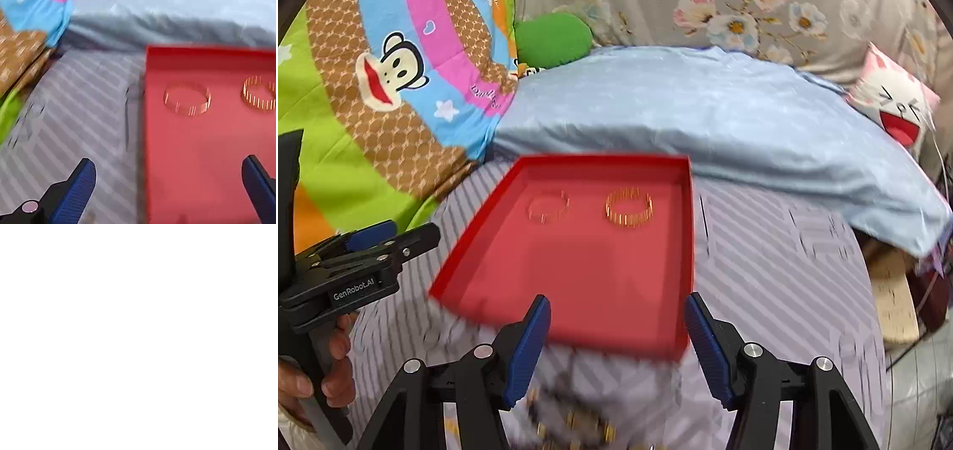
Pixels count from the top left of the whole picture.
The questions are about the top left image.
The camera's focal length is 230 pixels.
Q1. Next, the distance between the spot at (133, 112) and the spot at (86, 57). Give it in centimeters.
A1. Roughly 14.7 cm in a straight line.

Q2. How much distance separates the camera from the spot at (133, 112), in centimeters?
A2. I'd say 29.2 cm.

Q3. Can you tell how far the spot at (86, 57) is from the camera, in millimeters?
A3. Estimated at 374 mm.

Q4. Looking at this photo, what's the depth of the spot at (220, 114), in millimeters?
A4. 281 mm from the camera.

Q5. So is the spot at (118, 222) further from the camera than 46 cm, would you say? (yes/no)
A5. No.

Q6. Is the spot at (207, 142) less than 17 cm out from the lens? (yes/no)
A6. No.

